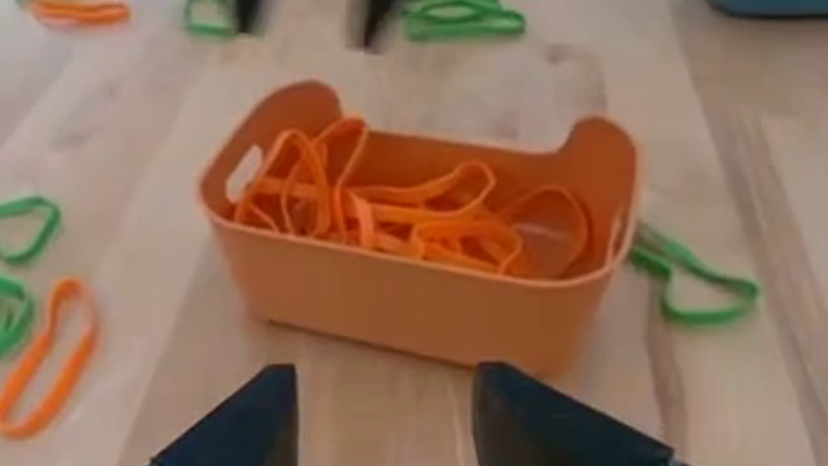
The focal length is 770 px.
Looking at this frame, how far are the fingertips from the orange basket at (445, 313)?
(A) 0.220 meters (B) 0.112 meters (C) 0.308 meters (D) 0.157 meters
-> D
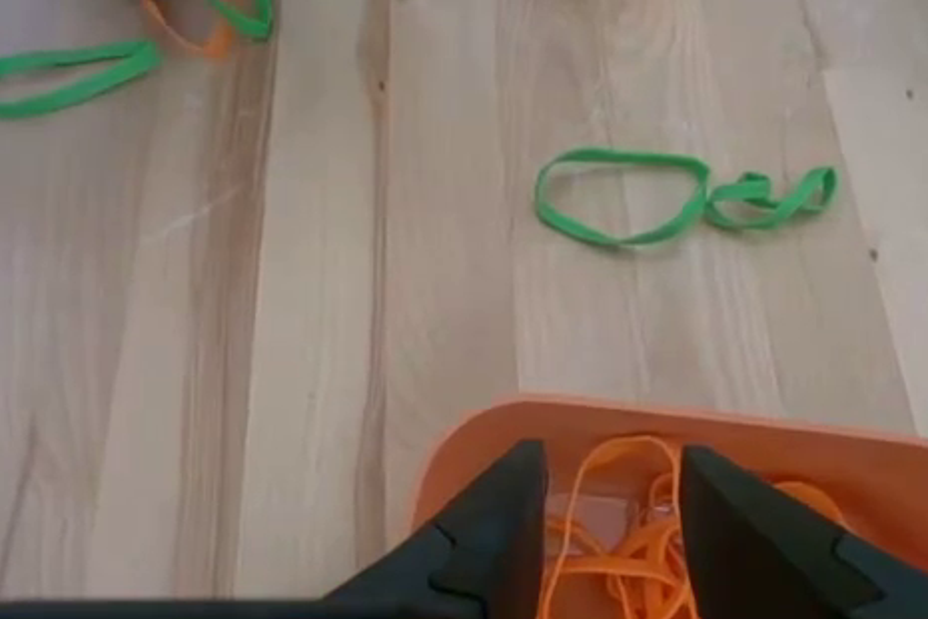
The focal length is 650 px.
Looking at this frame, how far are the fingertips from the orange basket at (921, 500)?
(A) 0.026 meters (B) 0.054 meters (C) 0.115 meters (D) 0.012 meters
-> C
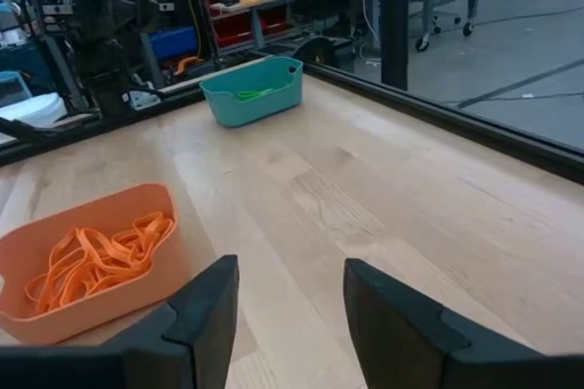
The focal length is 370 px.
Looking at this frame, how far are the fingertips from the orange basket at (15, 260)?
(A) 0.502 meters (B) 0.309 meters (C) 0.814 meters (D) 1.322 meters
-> B
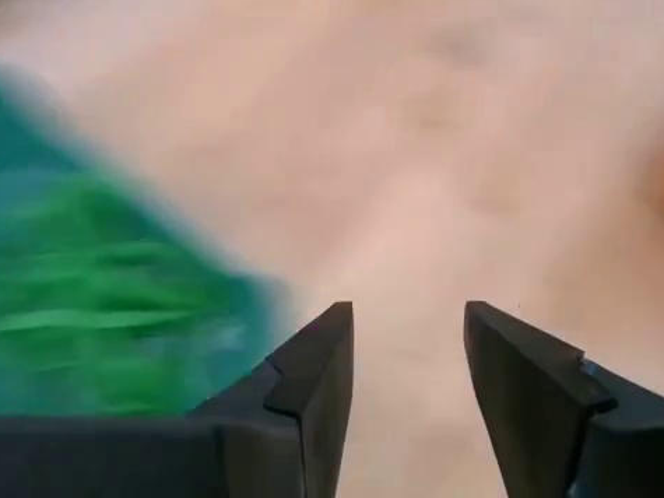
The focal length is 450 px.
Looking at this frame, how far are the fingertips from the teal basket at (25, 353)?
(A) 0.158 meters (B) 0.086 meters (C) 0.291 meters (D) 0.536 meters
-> A
